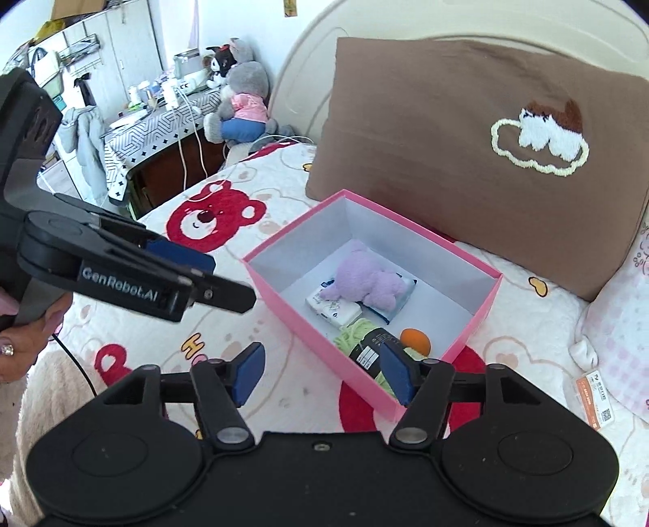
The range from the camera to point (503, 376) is 0.069 m.
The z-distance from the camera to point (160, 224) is 0.571 m.
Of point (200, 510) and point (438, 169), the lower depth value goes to point (200, 510).
